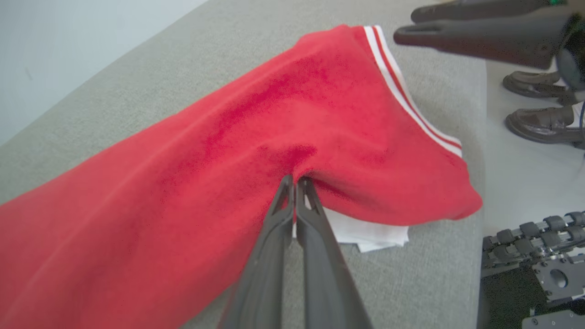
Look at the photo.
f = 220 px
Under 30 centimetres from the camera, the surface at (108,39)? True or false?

false

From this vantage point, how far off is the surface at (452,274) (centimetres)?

13.7 centimetres

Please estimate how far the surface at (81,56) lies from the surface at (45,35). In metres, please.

0.054 metres

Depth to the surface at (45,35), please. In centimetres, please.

32.9 centimetres

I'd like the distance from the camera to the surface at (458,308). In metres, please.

0.128 metres

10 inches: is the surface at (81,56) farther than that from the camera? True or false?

true

